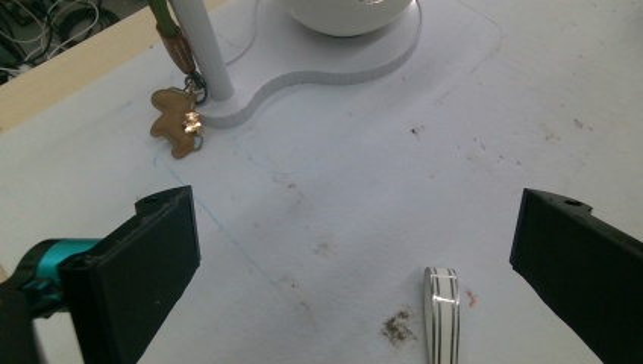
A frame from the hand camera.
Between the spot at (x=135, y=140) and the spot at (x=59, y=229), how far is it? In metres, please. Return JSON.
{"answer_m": 0.088}

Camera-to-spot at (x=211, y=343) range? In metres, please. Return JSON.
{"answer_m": 0.214}

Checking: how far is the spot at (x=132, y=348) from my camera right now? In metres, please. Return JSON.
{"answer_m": 0.063}

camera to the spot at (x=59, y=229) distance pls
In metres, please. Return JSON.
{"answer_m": 0.247}

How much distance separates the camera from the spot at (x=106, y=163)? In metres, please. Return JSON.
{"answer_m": 0.270}

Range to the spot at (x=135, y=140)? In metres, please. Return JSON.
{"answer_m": 0.279}

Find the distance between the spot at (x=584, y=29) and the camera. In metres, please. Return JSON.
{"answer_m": 0.335}

